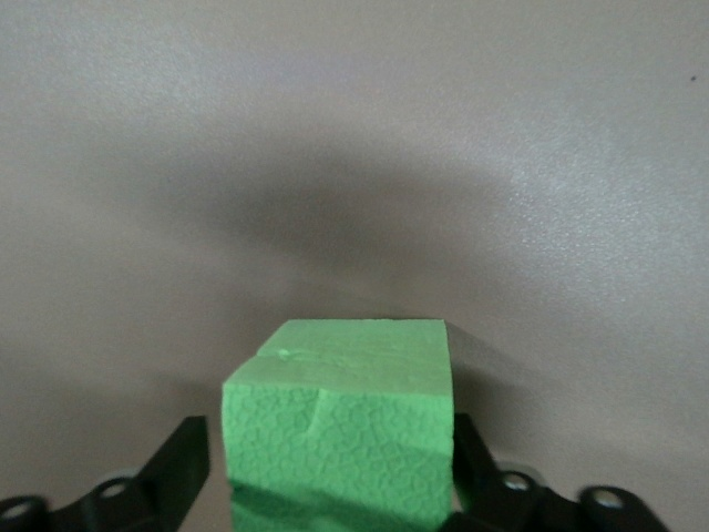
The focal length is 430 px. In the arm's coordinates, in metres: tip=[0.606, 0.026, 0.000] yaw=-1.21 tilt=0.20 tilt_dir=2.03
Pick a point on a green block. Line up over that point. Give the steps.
Green block: pixel (338, 412)
Where the gripper would land: (329, 423)
Error right in the picture ~ 0.018 m
Error up in the picture ~ 0.034 m
Picture right, in the arm's axes = (cos(yaw), sin(yaw)) = (cos(-1.21), sin(-1.21)) = (0.353, -0.936)
Picture up, in the arm's axes = (-sin(yaw), cos(yaw)) = (0.936, 0.353)
Move = error right * picture right + error up * picture up = 0.018 * (0.353, -0.936) + 0.034 * (0.936, 0.353) = (0.038, -0.005) m
Goal = tip + move = (0.606, 0.026) + (0.038, -0.005) = (0.644, 0.021) m
Distance to move = sqrt(0.038**2 + (-0.005)**2) = 0.038 m
Lined up to begin with (within 0.02 m)? 0.038 >= 0.02, so no
